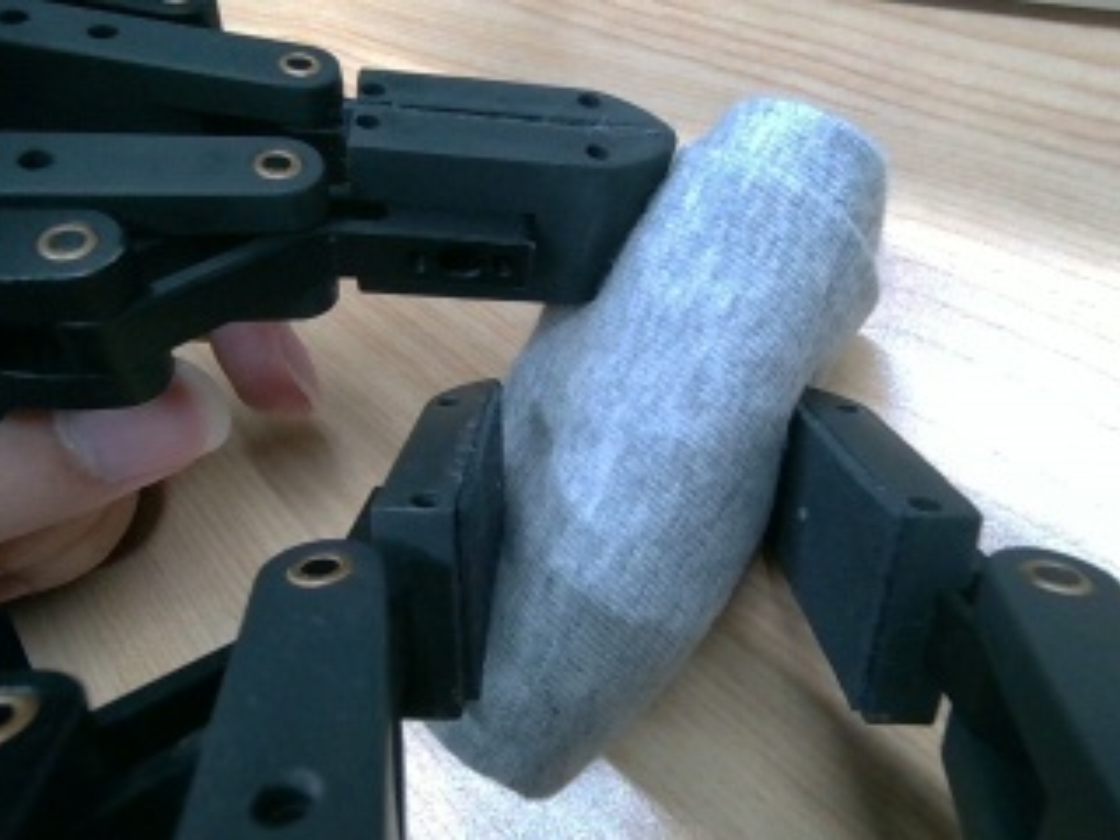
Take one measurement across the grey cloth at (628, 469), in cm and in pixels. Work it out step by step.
Actual size ≈ 7.9 cm
Edge pixels: (485, 770), (802, 107)
Size in pixels = sqrt((802 - 485)^2 + (770 - 107)^2) = 735 px
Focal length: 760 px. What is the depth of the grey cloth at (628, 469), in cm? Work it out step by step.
Depth = focal length * actual size / size in pixels = 760 * 7.9 / 735 = 8.2 cm
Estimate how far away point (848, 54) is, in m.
0.15
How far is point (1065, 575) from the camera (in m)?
0.07
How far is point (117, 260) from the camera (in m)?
0.07
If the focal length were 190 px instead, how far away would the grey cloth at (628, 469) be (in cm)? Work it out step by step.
Depth = focal length * actual size / size in pixels = 190 * 7.9 / 735 = 2.0 cm
